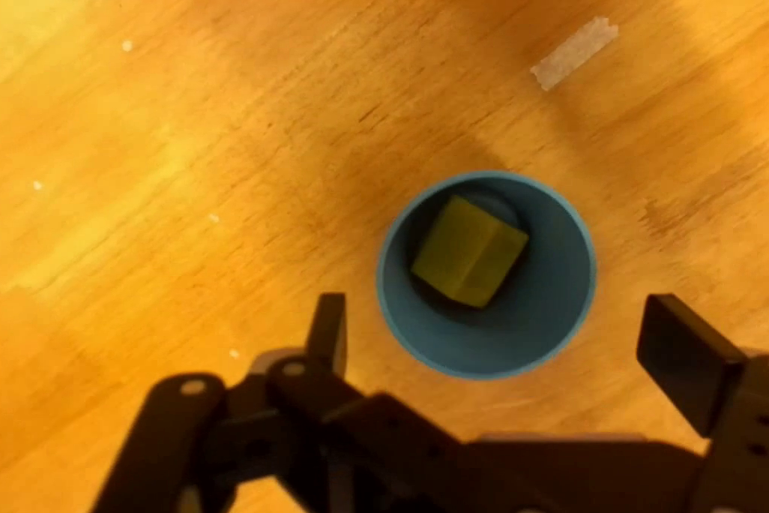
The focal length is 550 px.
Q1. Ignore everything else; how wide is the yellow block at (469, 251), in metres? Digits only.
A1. 0.040

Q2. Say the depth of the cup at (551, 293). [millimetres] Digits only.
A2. 222

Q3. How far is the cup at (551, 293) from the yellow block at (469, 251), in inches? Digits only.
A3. 1.6

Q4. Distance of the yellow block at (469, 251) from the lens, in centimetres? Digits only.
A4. 24.1

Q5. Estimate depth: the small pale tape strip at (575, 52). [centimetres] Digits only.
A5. 25.4

